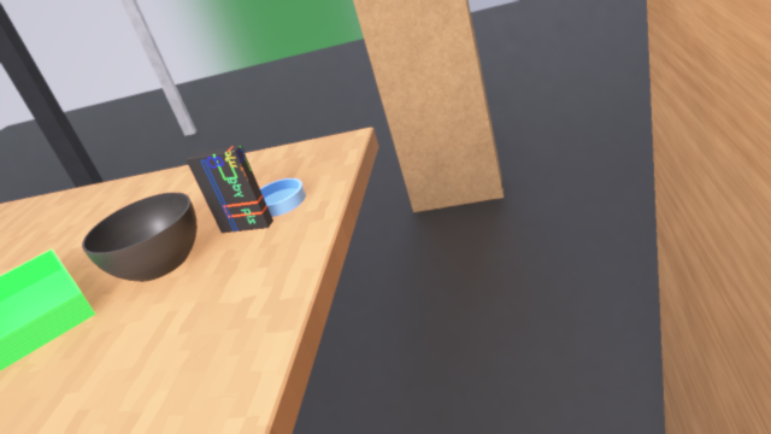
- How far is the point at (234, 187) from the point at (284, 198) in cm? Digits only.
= 7.3
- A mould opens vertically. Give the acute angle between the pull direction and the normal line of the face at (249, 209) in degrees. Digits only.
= 90
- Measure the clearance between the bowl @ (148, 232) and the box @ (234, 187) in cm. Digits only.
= 1.2
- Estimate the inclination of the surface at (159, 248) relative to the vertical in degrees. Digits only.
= 9
